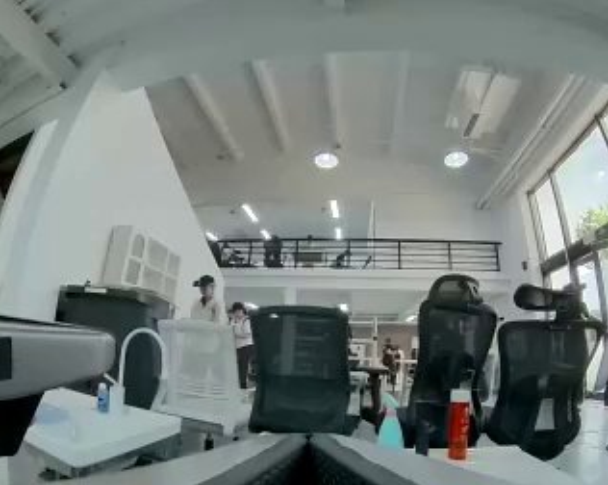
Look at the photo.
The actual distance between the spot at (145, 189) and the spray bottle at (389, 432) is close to 3.59 m.
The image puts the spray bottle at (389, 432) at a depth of 0.71 m.
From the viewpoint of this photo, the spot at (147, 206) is 3.34 m away.
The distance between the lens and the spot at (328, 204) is 6.59 m.
